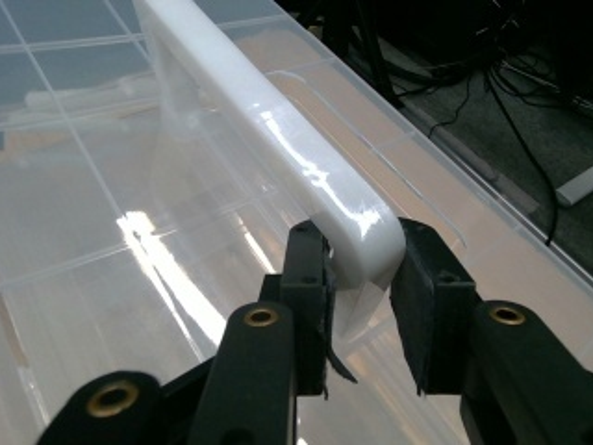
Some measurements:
How far is the point at [521, 108] from where the picture was taken? Round it. Use a full sentence.

The distance between the camera and the point at [521, 108] comes out to 1.5 meters.

Depth reading at the point at [493, 76]? Round it. Use a full sentence.

The distance between the lens and the point at [493, 76] is 1.6 meters.

Need depth of the point at [547, 26] from the camera. Round it. Use a full sentence.

The estimated depth of the point at [547, 26] from the camera is 1.6 meters.

Is the camera more than 3 meters away from the point at [556, 78]?

no

